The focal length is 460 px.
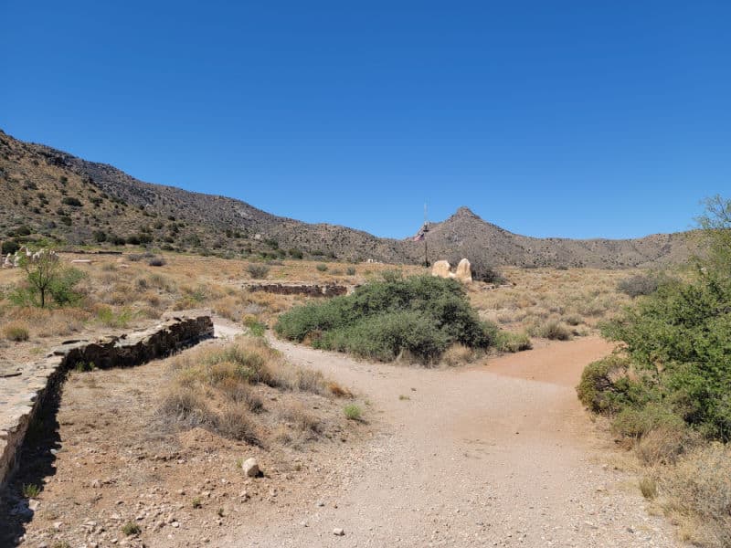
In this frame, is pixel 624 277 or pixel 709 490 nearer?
pixel 709 490

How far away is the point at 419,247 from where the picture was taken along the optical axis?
76.6m

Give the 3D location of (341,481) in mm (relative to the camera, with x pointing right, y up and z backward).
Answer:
(-305, -2615, -5805)

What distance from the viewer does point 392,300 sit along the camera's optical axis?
1623cm

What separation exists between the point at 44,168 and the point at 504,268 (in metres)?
53.9

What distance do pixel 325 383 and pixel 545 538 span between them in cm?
579

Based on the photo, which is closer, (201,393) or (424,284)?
(201,393)

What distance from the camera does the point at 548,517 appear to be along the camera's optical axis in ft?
16.2

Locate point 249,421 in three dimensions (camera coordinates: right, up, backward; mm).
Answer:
(-1670, -2133, -6668)

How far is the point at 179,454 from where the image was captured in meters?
5.54

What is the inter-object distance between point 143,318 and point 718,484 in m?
16.0

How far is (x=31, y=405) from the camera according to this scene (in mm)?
5574

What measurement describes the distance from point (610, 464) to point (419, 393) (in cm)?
452

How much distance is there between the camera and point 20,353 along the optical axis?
9.65m

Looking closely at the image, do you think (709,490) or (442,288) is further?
(442,288)

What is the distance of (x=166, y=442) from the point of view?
5758 millimetres

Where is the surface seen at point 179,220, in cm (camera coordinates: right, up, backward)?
(-2431, 699, -6031)

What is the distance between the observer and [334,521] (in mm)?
4773

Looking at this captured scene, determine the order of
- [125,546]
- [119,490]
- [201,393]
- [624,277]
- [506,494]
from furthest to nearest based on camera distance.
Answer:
1. [624,277]
2. [201,393]
3. [506,494]
4. [119,490]
5. [125,546]

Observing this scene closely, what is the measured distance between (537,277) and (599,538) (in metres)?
39.3

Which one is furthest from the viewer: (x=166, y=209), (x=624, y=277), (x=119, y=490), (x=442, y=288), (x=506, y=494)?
(x=166, y=209)

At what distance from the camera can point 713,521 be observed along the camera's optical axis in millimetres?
4309

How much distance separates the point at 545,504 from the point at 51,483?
17.1 feet
